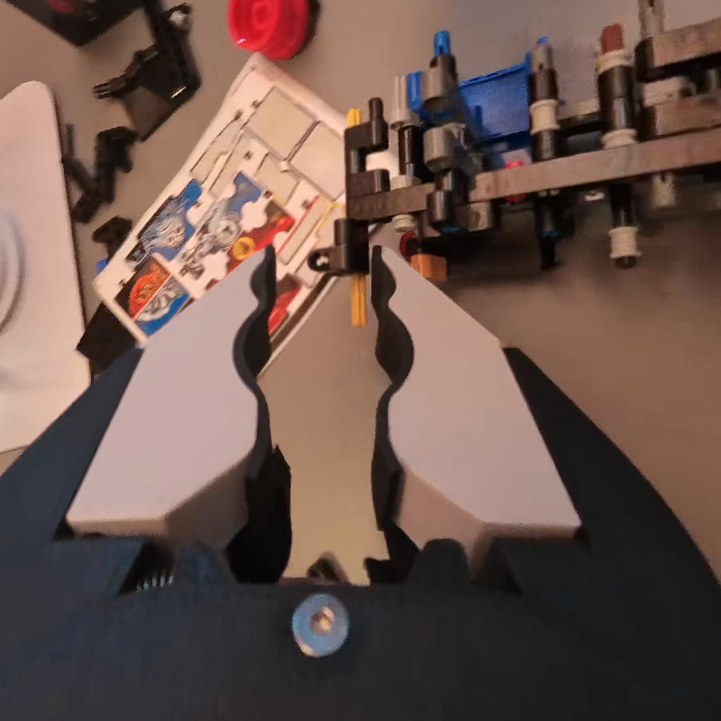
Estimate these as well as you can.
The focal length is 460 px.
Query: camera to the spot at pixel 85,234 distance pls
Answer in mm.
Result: approximately 249 mm
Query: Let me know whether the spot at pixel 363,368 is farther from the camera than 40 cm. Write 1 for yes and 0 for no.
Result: 0
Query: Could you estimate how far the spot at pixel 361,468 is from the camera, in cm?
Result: approximately 19.3 cm
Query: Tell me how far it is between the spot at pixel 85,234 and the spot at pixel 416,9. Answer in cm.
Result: approximately 20.9 cm
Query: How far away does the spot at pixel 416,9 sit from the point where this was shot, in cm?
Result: approximately 17.5 cm
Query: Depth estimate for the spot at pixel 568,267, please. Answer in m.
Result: approximately 0.162 m
